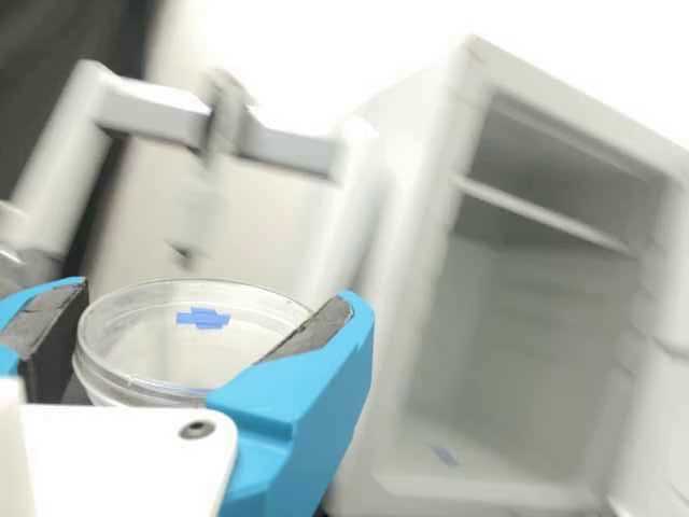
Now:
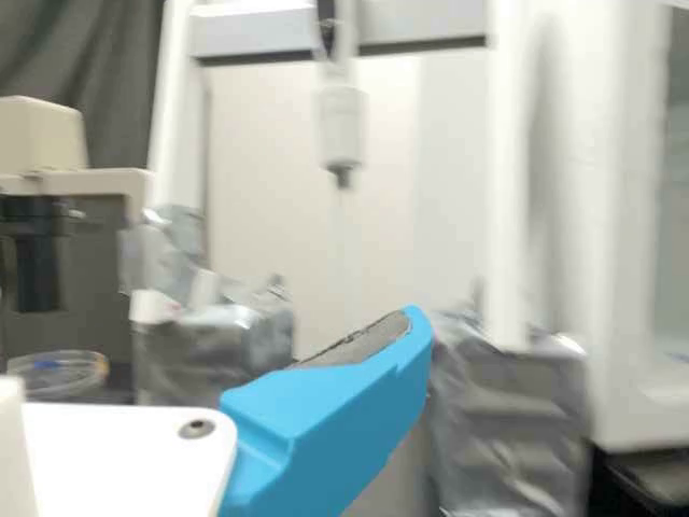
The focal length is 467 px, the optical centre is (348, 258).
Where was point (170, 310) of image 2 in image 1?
out of view
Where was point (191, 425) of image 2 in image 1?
on the gripper
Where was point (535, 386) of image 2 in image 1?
hidden
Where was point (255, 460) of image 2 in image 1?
on the gripper
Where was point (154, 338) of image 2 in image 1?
out of view
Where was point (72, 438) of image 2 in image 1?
on the gripper
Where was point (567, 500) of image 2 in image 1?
out of view
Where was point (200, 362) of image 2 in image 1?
out of view
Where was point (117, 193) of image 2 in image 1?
out of view
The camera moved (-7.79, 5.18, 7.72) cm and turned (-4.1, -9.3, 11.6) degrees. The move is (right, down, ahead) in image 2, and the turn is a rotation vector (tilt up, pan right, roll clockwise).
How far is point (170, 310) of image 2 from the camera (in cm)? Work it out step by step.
Same point in image 1: out of view, so can't triangulate
Depth by eye: about 36.0 cm
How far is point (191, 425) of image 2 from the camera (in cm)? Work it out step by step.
Same point in image 1: it moves with the camera, so can't triangulate
Depth by eye: about 6.8 cm
